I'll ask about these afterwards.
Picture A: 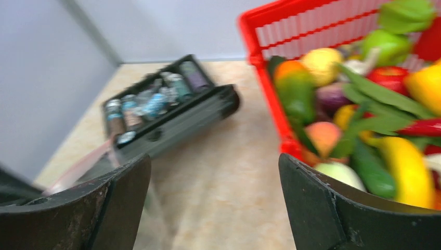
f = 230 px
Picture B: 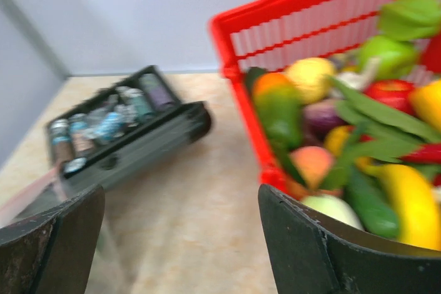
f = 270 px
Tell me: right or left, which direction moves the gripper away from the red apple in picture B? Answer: left
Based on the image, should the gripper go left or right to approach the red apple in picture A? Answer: right
